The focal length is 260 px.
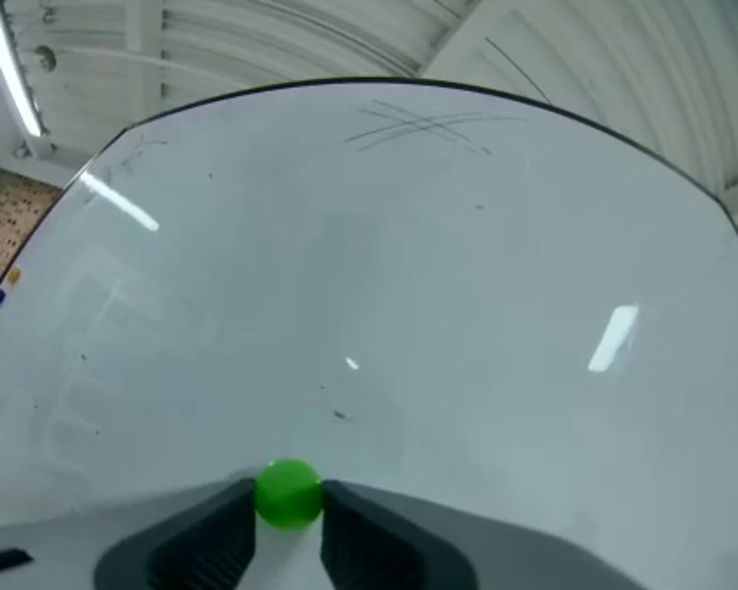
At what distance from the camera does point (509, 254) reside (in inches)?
6.94

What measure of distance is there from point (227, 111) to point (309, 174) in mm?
263

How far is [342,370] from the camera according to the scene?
0.423ft

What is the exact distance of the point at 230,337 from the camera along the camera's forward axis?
0.14m

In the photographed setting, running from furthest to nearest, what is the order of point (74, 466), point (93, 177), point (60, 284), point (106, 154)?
point (106, 154)
point (93, 177)
point (60, 284)
point (74, 466)

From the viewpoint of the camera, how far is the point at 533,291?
0.16 m

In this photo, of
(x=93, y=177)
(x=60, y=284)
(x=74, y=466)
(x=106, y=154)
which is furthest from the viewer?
(x=106, y=154)

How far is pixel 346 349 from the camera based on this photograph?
135mm

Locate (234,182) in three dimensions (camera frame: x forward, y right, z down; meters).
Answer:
(0.219, -0.116, -0.108)

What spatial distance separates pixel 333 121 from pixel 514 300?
0.836 feet

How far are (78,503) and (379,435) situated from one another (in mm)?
199

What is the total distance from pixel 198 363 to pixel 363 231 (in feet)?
0.44

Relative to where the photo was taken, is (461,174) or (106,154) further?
(106,154)

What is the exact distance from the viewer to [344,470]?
103mm

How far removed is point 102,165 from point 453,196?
553mm

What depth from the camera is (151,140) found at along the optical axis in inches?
12.60

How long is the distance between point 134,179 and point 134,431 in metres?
0.33

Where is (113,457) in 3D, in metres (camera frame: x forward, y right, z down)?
(0.088, -0.146, 0.093)

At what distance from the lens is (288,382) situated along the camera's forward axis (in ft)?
0.41

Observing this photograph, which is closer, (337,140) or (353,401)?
(353,401)

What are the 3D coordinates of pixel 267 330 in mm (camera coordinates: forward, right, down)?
(139, -56, 19)

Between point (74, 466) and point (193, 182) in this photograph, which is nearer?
point (74, 466)

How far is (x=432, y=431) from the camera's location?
11.6cm
